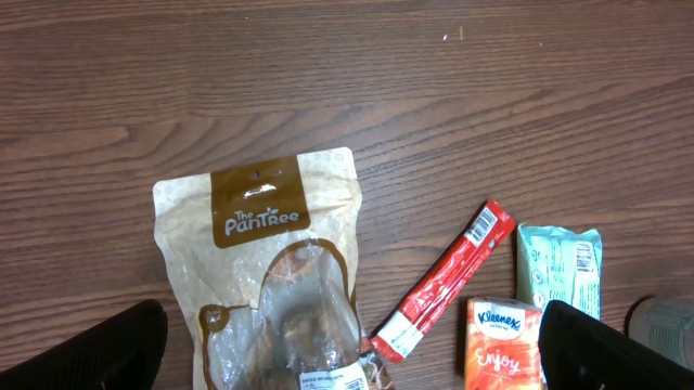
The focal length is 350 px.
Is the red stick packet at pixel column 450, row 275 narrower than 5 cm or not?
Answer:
Yes.
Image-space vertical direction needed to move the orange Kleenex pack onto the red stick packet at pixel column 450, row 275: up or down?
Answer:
up
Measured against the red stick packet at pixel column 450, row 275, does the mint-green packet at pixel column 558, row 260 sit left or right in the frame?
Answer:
right
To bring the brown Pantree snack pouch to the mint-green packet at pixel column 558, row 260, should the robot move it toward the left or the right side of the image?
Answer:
right
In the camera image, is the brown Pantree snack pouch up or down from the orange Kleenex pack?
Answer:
up
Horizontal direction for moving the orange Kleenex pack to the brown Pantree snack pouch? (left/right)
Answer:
left
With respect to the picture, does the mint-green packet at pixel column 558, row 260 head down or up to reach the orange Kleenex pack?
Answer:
down
